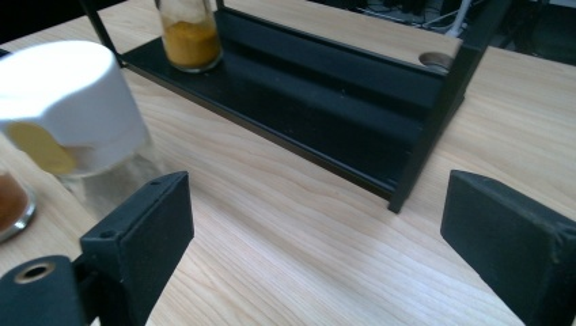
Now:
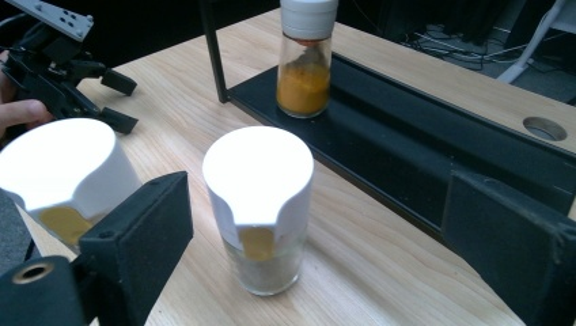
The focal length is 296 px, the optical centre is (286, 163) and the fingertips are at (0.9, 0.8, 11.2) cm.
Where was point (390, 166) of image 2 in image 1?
[279, 105]
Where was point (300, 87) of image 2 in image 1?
[185, 38]
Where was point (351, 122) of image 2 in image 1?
[246, 71]
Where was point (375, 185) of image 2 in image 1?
[262, 123]
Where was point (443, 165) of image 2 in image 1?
[333, 98]
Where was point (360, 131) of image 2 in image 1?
[254, 77]
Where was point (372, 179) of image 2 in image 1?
[259, 118]
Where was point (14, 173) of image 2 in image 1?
out of view
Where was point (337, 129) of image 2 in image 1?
[231, 79]
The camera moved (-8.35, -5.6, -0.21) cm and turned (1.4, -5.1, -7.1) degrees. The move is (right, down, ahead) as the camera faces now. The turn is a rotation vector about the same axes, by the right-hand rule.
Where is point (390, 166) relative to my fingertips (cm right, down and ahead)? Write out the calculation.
In image 1: (279, 105)
Lens distortion: small
Corrected for the turn = (279, 105) rotated by (-1.4, 5.1, 7.1) degrees = (312, 114)
Shift in x = 312 - 390 = -78 px
Pixels from centre = 312 - 286 = 26 px
Depth = (focal length × move right - pixels from centre × move ahead) / shift = (296 × (-8.35) - 26 × (-0.21)) / (-78) = (-2471.6 - (-5.46)) / (-78) = -2466.14 / (-78) = 31.6 cm
Right of the camera = (x - centre x) × depth / focal length = (390 - 286) × 31.6 / 296 = 11.1 cm
Down from the camera = (y - centre y) × depth / focal length = (166 - 163) × 31.6 / 296 = 0.3 cm
Offset = (right, down, depth) - fingertips = (11.1, 0.3, 31.6) - (0.9, 0.8, 11.2) = (10.2, -0.5, 20.4) cm
If I closed now, would that point be between the fingertips? no
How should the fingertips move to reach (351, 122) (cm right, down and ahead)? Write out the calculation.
In image 1: (246, 71)
Lens distortion: small
Corrected for the turn = (246, 71) rotated by (-1.4, 5.1, 7.1) degrees = (284, 77)
Shift in x = 284 - 351 = -67 px
Pixels from centre = 284 - 286 = -2 px
Depth = (focal length × move right - pixels from centre × move ahead) / shift = (296 × (-8.35) - (-2) × (-0.21)) / (-67) = (-2471.6 - 0.42) / (-67) = -2472.02 / (-67) = 36.9 cm
Right of the camera = (x - centre x) × depth / focal length = (351 - 286) × 36.9 / 296 = 8.1 cm
Down from the camera = (y - centre y) × depth / focal length = (122 - 163) × 36.9 / 296 = -5.1 cm
Offset = (right, down, depth) - fingertips = (8.1, -5.1, 36.9) - (0.9, 0.8, 11.2) = (7.2, -5.9, 25.7) cm
If I closed now, would that point be between the fingertips? no
